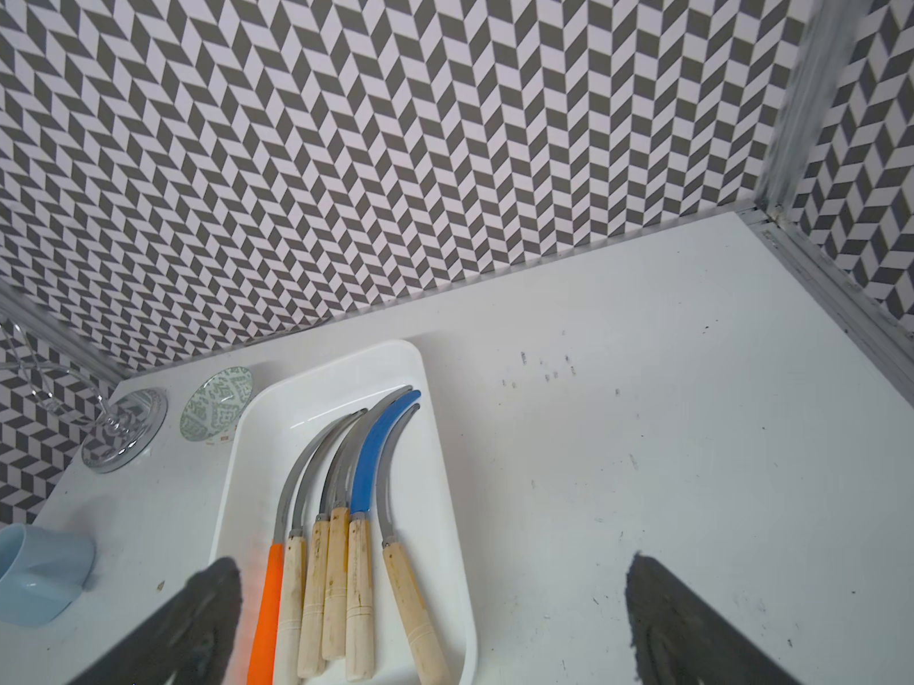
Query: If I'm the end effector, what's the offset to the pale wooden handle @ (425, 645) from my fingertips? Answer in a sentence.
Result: Travel 11 millimeters right, 252 millimeters down and 119 millimeters forward.
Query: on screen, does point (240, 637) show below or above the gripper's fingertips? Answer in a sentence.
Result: Point (240, 637) appears below the gripper's fingertips in the image.
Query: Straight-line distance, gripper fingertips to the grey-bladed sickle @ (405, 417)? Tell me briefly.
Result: Around 390 millimeters to the grey-bladed sickle @ (405, 417).
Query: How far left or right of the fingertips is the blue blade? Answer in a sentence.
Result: It comes to 44 millimeters left.
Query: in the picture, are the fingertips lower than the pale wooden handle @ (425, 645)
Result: No.
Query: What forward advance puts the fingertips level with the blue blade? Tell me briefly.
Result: Approximately 319 millimeters.
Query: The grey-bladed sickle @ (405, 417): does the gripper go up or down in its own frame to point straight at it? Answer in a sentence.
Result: To aim directly at the grey-bladed sickle @ (405, 417), the end effector must shift, in its own frame, down.
